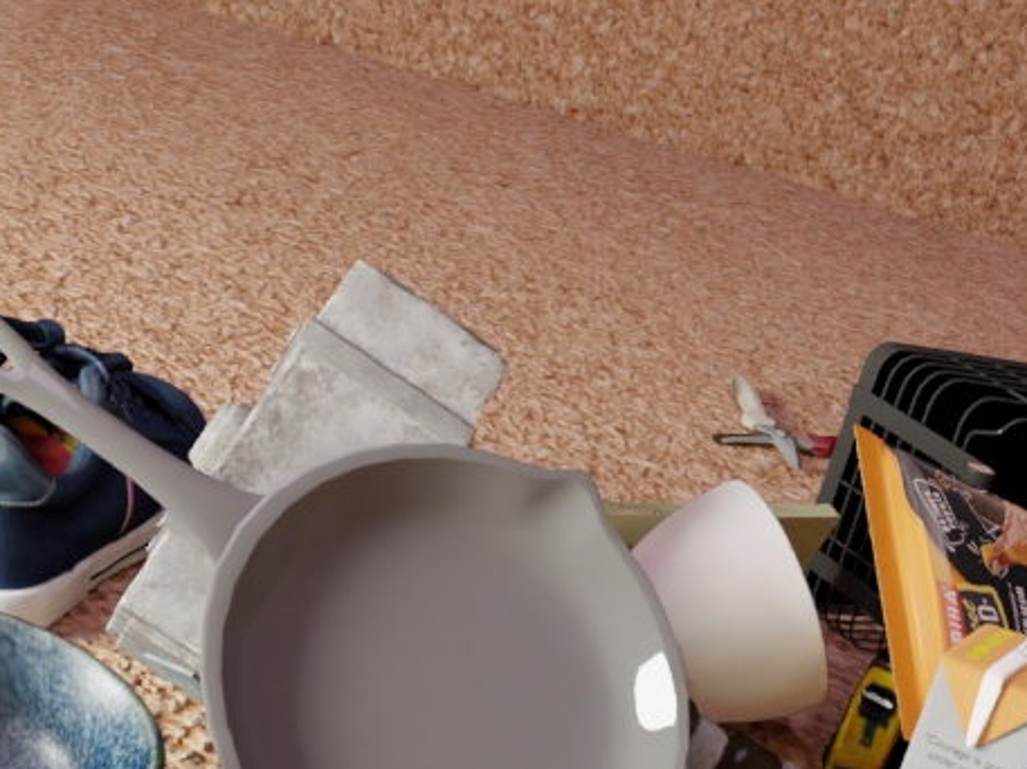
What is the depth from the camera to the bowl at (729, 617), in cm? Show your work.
Opposite edges: (696, 496), (783, 718)
True span across the view ≈ 11.2 cm
Apparent span = √((783 - 696)² + (718 - 496)²) = 238 px
Focal length ≈ 2060 px
Distance from the camera = focal length · true span / apparent span = 2060 · 11.2 / 238 = 96.9 cm
